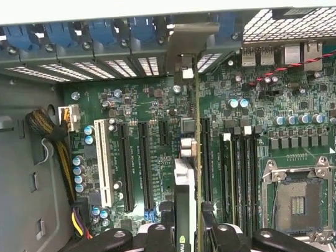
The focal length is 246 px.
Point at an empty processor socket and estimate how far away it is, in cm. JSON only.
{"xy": [295, 204], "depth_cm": 25.7}
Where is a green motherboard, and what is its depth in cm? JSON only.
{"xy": [273, 107], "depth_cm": 24.8}
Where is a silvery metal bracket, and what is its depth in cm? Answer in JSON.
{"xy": [190, 39], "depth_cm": 12.5}
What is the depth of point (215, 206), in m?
0.25
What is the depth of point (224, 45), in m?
0.14
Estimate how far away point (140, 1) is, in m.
0.09
